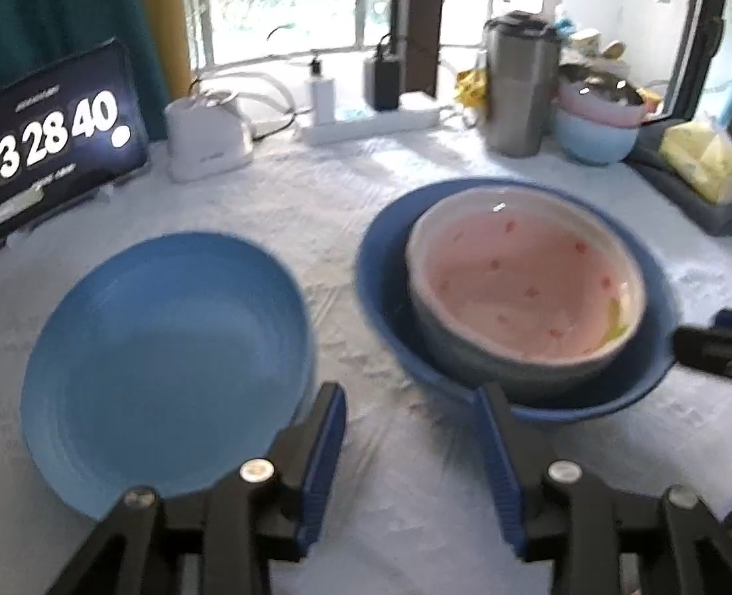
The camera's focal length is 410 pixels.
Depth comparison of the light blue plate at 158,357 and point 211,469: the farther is the light blue plate at 158,357.
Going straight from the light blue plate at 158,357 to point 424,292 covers 17.8 cm.
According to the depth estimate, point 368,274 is 18.8 cm from the camera.
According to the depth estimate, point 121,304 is 25.3 cm from the camera.
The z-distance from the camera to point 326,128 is 44.8 cm.
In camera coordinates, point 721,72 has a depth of 115.0 cm.
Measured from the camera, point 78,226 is 35.3 cm away.
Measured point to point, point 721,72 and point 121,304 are 233.4 cm apart.
